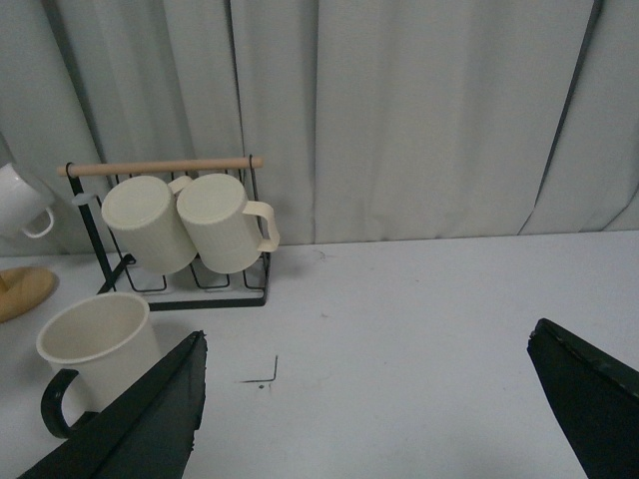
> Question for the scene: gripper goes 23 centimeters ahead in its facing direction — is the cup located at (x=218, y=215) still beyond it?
Yes.
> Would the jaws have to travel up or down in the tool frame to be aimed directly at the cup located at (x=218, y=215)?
For pointing at the cup located at (x=218, y=215), the required vertical shift in gripper coordinates is down.
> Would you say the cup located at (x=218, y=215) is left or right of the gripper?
Relative to my fingers, the cup located at (x=218, y=215) is on my left.
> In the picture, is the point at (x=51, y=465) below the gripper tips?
Yes.
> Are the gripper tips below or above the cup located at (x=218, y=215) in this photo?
In the photo, the gripper tips are below the cup located at (x=218, y=215).
